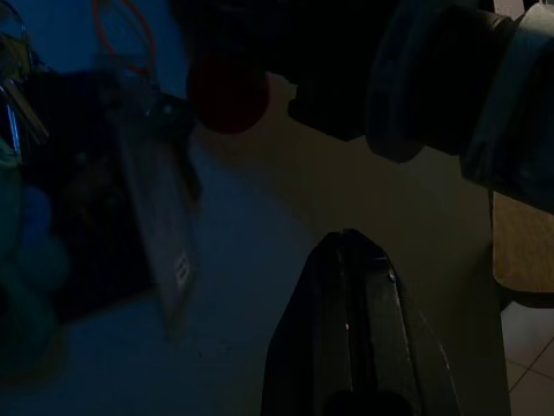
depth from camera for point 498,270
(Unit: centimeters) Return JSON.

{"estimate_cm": 40.2}

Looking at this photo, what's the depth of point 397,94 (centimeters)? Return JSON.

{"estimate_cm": 13.0}

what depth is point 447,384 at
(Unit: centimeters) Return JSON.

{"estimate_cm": 6.8}

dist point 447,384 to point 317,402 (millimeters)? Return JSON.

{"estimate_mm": 20}

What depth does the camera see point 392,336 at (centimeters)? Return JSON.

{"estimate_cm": 7.3}

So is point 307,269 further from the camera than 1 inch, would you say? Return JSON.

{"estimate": true}

